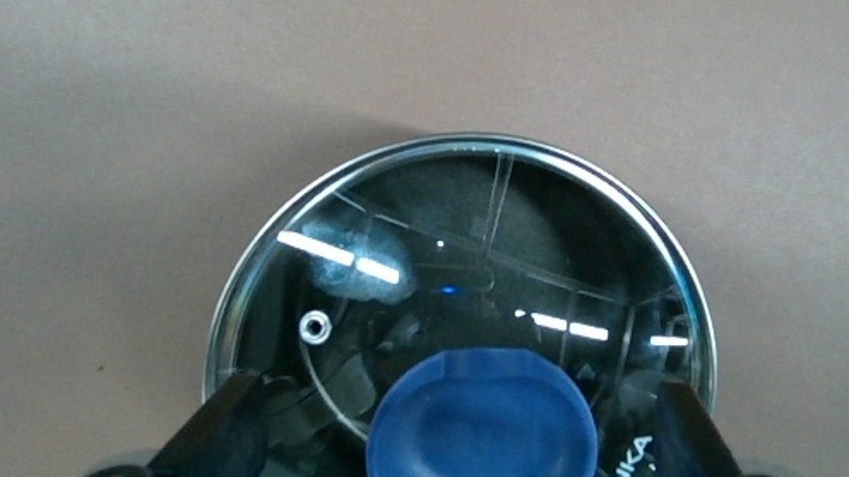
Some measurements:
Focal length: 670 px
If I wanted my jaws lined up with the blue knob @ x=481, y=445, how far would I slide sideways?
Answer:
right by 0.4 cm
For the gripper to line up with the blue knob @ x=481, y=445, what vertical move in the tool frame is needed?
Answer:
down by 1.4 cm
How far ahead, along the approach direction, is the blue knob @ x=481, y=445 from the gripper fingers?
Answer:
1.4 cm
